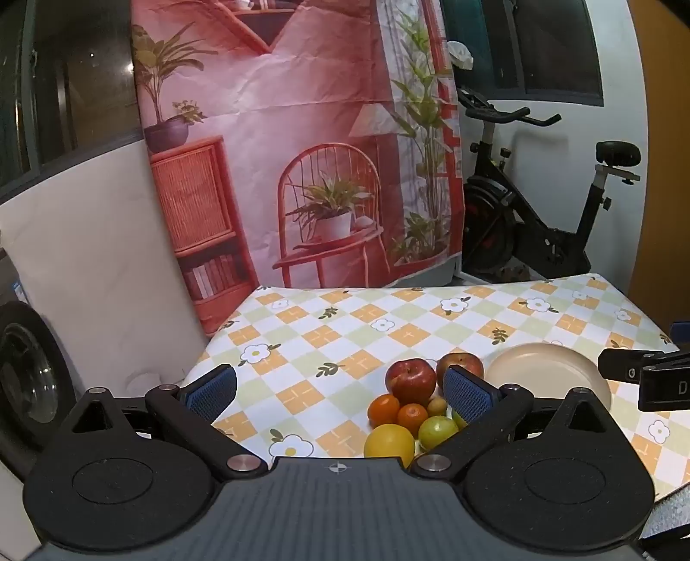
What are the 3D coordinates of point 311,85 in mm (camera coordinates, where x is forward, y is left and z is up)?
(878, 86, 658)

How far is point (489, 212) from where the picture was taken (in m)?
1.411

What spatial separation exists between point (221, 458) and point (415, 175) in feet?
4.365

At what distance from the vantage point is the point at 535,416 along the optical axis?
0.262 ft

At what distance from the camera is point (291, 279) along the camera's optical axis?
1.097 meters

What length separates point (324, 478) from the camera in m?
0.056

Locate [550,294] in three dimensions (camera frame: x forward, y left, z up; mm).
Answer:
(596, -462, -6)

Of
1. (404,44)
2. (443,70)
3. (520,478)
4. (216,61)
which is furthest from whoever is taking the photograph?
(443,70)

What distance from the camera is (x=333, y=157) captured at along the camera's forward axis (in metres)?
1.019

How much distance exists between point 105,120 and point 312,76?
795 mm

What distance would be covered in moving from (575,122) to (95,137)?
2060mm

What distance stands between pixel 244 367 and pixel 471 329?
0.410m

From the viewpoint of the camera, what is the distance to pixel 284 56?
795 mm

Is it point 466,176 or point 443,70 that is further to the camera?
point 466,176

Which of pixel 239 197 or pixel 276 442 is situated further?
pixel 239 197

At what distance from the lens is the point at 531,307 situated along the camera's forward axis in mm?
568

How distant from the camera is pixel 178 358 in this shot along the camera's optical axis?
1.227 metres

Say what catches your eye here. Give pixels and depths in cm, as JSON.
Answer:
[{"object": "yellow lemon", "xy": [389, 441], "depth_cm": 31.5}, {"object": "beige empty plate", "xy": [544, 367], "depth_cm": 41.4}]
